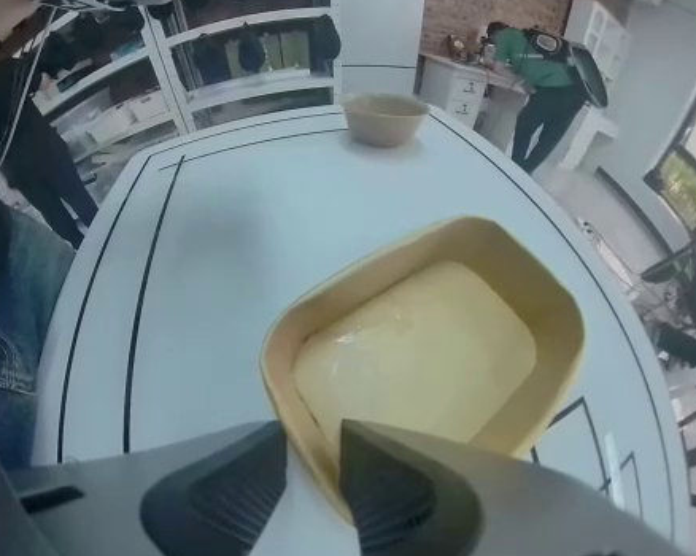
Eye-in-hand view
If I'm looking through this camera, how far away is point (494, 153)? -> About 324 mm.
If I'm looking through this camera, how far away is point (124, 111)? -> About 962 mm.
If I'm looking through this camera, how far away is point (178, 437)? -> About 102 mm.
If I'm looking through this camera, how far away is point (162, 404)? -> About 112 mm.
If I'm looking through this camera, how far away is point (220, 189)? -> About 240 mm.
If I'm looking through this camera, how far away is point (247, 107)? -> About 1680 mm.
